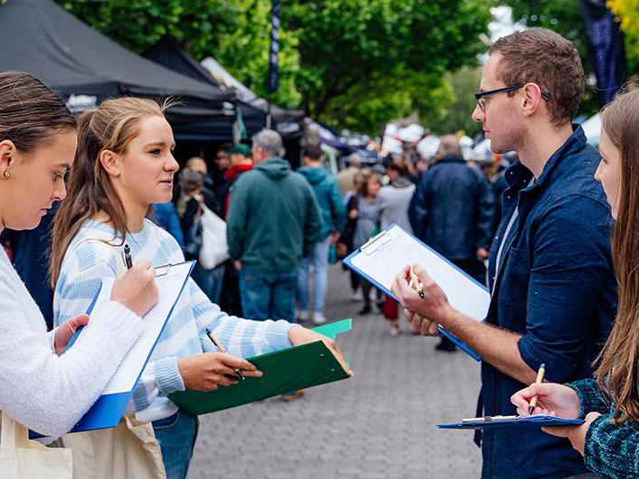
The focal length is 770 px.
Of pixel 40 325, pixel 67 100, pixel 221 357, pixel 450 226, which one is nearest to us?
pixel 40 325

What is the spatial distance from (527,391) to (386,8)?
26310 mm

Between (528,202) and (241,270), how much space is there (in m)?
4.99

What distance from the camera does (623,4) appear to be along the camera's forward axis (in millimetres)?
12539

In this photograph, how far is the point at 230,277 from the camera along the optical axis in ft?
28.7

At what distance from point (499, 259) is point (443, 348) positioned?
258 inches

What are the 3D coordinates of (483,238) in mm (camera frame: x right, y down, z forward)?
(1816, -10, 8640)

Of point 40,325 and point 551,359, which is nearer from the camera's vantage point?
point 40,325

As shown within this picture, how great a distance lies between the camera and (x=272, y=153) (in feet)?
24.0

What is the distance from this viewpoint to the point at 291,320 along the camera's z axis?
727 cm

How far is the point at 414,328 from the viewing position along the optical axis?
2738 millimetres

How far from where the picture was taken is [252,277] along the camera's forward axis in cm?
712

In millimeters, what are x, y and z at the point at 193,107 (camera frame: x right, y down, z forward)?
(-1245, -1307, 7640)

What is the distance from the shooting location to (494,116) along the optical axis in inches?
105

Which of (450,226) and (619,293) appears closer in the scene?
(619,293)

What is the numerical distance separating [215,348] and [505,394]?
991 millimetres

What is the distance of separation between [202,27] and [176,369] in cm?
923

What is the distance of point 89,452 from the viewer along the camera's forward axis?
2.21m

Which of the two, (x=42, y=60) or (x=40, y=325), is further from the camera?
(x=42, y=60)

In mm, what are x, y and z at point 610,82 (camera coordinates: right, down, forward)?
(2719, -1469, 7291)

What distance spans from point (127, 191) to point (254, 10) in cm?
1255

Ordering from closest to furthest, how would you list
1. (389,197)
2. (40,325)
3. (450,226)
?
(40,325) < (450,226) < (389,197)

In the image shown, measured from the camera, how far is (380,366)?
832 centimetres
